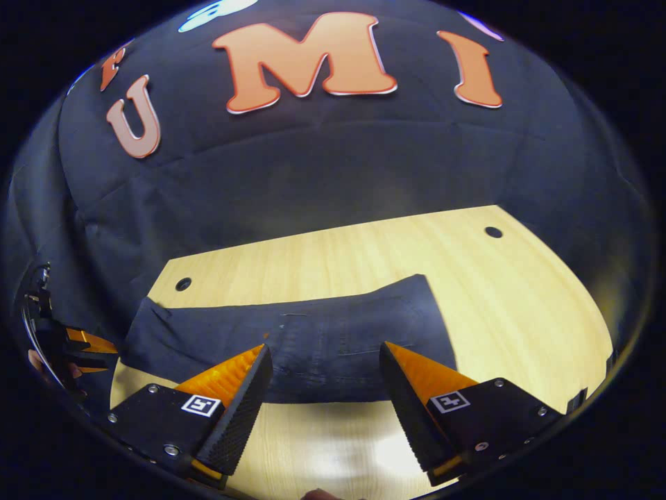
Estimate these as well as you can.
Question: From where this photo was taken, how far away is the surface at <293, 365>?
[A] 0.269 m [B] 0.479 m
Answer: A

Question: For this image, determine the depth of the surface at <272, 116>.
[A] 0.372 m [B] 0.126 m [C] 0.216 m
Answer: A

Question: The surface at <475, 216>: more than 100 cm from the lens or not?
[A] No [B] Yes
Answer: A

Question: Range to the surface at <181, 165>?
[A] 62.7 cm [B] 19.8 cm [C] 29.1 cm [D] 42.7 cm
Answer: D

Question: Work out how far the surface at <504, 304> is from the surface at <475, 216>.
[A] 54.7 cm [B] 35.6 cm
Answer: B

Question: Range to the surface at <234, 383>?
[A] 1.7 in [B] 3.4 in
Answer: B

